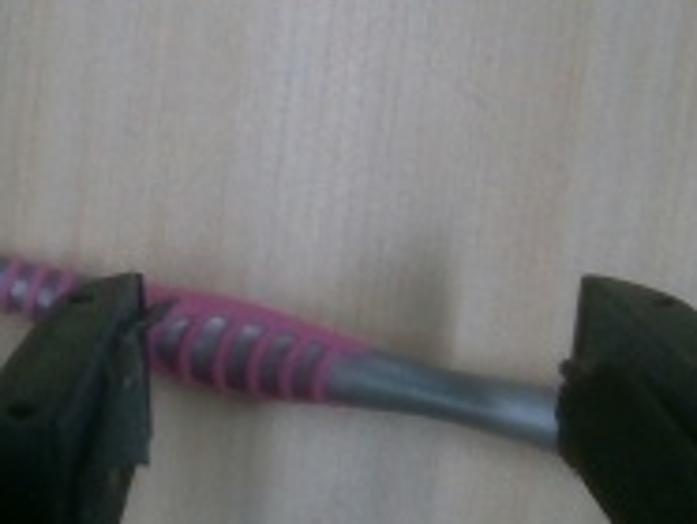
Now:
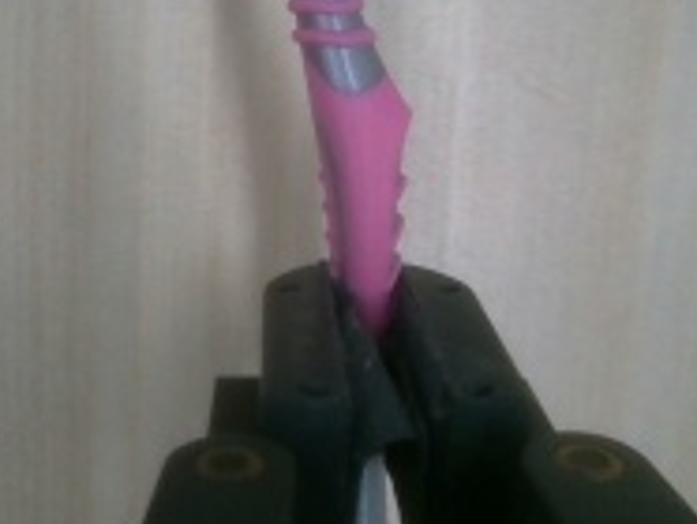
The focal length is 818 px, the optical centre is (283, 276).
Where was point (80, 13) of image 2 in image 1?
out of view
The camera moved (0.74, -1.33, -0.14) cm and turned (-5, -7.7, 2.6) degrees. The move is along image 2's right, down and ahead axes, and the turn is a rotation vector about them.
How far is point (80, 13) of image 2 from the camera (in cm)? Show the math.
Match in image 1: out of view, so can't triangulate
Estimated depth: about 11.2 cm
